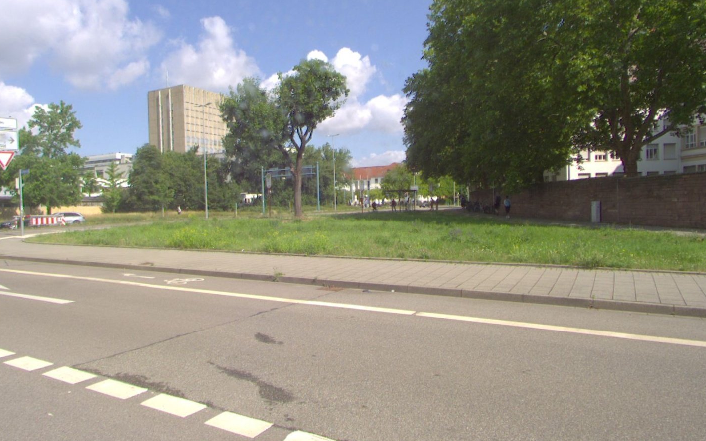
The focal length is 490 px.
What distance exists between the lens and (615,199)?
26385mm

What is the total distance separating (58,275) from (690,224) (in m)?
23.5

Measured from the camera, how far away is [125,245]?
56.5ft

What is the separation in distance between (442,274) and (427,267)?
1042 millimetres

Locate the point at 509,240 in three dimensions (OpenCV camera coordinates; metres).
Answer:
(5.22, 0.62, 17.06)

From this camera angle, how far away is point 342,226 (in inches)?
954

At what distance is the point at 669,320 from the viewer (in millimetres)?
7181

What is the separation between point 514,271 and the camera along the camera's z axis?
34.8 ft

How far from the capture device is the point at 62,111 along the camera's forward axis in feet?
203

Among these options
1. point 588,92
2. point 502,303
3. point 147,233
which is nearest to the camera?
point 502,303

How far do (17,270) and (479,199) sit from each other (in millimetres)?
47357

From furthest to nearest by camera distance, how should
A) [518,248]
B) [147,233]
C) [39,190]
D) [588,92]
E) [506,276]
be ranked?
[39,190], [588,92], [147,233], [518,248], [506,276]

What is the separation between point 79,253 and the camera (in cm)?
1558

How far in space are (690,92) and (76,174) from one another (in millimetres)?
61335

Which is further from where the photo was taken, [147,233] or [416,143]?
[416,143]

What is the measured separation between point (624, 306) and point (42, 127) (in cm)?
7044

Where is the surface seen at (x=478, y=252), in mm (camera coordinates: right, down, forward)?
(2935, 731, 12009)

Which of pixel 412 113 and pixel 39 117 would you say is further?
pixel 39 117

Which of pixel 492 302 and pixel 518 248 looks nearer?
pixel 492 302

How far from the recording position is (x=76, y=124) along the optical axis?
199 feet

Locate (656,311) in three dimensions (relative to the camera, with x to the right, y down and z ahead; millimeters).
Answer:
(4361, 1268, 7590)

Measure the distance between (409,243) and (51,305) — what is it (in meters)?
11.2

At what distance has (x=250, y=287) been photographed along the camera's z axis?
973 cm
